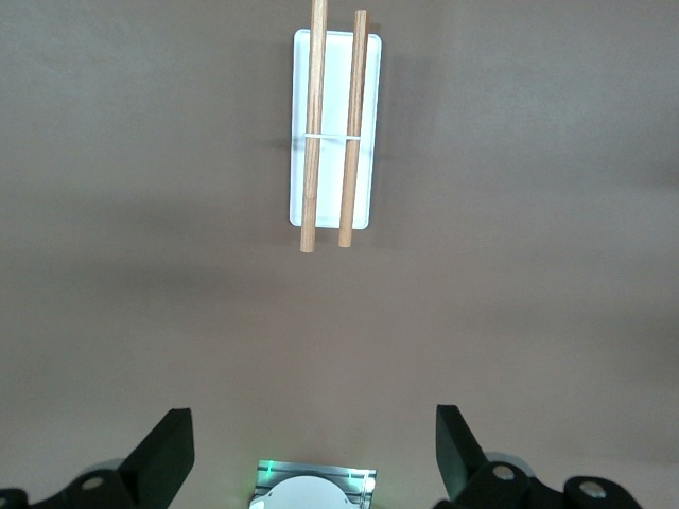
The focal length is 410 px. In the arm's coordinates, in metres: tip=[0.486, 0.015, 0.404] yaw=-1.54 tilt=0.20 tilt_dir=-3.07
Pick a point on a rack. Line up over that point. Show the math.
Rack: at (314, 127)
Where the gripper would land: (331, 221)
Gap right in the picture ≈ -0.011 m
Gap up in the picture ≈ 0.115 m
Picture right, in the arm's axes = (cos(yaw), sin(yaw)) = (cos(-1.54), sin(-1.54)) = (0.031, -1.000)
Picture up, in the arm's axes = (-sin(yaw), cos(yaw)) = (1.000, 0.031)
Move = gap right × picture right + gap up × picture up = -0.011 × (0.031, -1.000) + 0.115 × (1.000, 0.031) = (0.115, 0.015) m
New position = tip + move = (0.486, 0.015) + (0.115, 0.015) = (0.601, 0.030) m
Distance to move = √(0.115² + 0.015²) = 0.116 m
Lined up already (within 0.02 m)? 0.116 ≥ 0.02, so no
